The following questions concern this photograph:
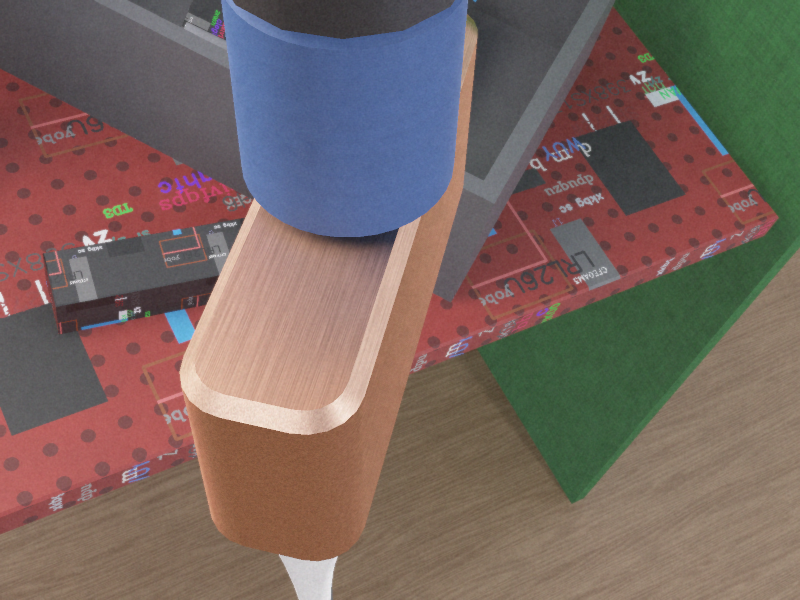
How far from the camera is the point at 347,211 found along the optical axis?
226 millimetres

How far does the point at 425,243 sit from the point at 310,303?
4.6 cm

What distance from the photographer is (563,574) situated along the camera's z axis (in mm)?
1414

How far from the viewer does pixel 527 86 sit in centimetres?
94.5

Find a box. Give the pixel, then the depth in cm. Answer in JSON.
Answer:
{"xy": [137, 275], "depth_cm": 73.7}

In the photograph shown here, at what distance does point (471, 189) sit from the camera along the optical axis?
0.72 metres

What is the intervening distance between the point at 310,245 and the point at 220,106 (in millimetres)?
557

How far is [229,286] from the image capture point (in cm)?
22.7

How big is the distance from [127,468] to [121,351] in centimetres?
8.3

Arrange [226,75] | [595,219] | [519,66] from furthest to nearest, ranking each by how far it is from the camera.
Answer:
[519,66] > [595,219] > [226,75]

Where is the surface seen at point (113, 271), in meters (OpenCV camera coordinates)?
(-0.187, -0.019, 0.735)

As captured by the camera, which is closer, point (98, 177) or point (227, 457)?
point (227, 457)

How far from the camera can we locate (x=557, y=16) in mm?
951

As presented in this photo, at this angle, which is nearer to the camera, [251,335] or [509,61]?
[251,335]

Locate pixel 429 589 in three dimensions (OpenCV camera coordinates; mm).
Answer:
(36, 352, 1370)

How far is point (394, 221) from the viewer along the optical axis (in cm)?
23.1

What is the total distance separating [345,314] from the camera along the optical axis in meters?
0.22

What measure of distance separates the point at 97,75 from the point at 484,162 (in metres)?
0.30
